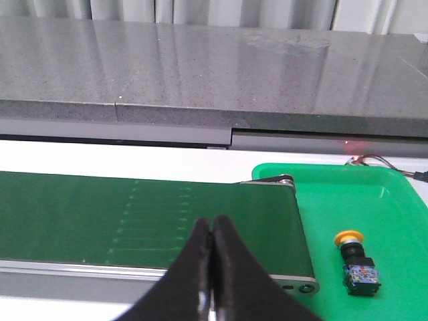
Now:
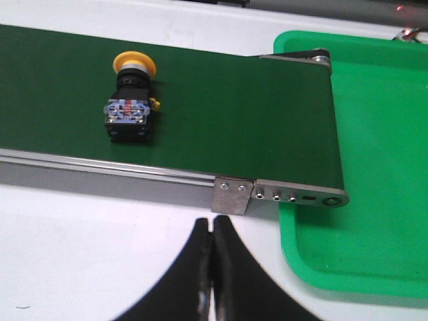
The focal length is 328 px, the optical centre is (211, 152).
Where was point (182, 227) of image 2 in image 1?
out of view
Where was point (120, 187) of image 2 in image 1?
[134, 295]
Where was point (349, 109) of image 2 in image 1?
[318, 219]
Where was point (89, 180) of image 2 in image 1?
[108, 291]
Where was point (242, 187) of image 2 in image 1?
hidden
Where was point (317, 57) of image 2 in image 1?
[283, 181]
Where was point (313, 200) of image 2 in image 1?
[292, 289]
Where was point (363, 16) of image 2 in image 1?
[319, 149]
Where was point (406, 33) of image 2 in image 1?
[355, 159]
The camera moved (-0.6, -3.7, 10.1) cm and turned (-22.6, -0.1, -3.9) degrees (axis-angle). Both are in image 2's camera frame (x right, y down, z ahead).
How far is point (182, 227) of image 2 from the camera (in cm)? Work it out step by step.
In image 1: out of view, so can't triangulate
Estimated depth ≈ 32.2 cm
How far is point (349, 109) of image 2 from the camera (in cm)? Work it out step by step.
In image 1: (318, 219)
Lens distortion: small
Without the rotation = (318, 219) rotated by (22.6, 0.1, 3.9) degrees = (318, 95)
Parallax in x = 318 - 349 = -31 px
Pixels from centre = 318 - 211 = 107 px
Depth = (focal length · move right - pixels from centre · move ahead) / parallax = (328 · (-0.6) - 107 · 10.1) / (-31) = (-196.8 - 1080.7) / (-31) = -1277.5 / (-31) = 41.2 cm
